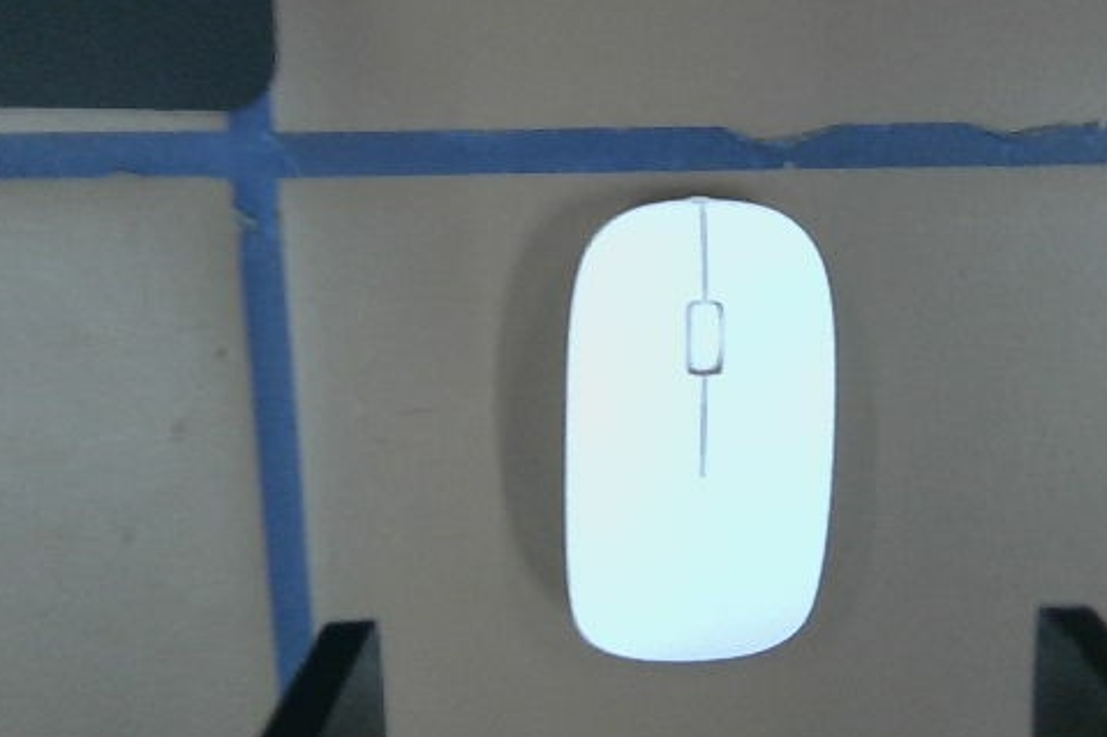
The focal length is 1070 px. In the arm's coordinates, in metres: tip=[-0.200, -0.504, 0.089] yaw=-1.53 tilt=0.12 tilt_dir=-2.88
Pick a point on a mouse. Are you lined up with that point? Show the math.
Mouse: pixel (701, 463)
Where the gripper would land: (671, 461)
Offset right in the image ~ 0.006 m
Offset up in the image ~ 0.000 m
Image right, in the arm's axes = (cos(yaw), sin(yaw)) = (cos(-1.53), sin(-1.53)) = (0.041, -0.999)
Image up, in the arm's axes = (-sin(yaw), cos(yaw)) = (0.999, 0.041)
Move = offset right * image right + offset up * image up = 0.006 * (0.041, -0.999) + 0.000 * (0.999, 0.041) = (0.000, -0.006) m
Goal = tip + move = (-0.200, -0.504) + (0.000, -0.006) = (-0.200, -0.510) m
Length of the move = sqrt(0.000**2 + (-0.006)**2) = 0.006 m
Lined up (within 0.02 m)? 0.006 < 0.02, so yes
